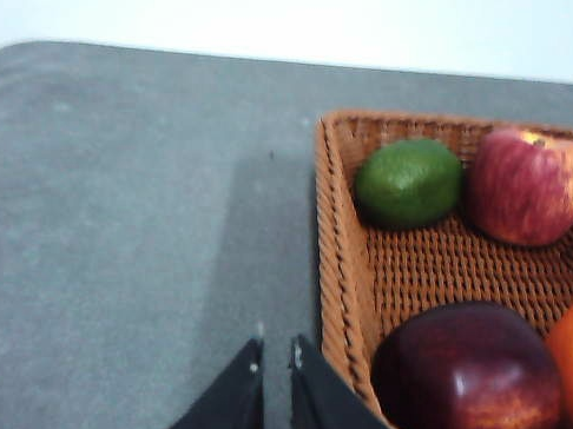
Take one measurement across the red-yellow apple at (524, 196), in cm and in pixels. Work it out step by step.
Physical size ≈ 7.0 cm
Edges: (513, 243), (540, 134)
Size in pixels = √((540 - 513)² + (243 - 134)²) = 112 px
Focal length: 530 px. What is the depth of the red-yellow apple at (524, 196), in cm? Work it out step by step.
Depth = focal length × physical size / size in pixels = 530 × 7.0 / 112 = 33.1 cm
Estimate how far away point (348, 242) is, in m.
0.26
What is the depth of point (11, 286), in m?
0.31
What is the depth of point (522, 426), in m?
0.19
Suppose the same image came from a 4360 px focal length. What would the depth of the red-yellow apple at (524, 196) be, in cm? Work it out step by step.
Depth = focal length × physical size / size in pixels = 4360 × 7.0 / 112 = 272.5 cm
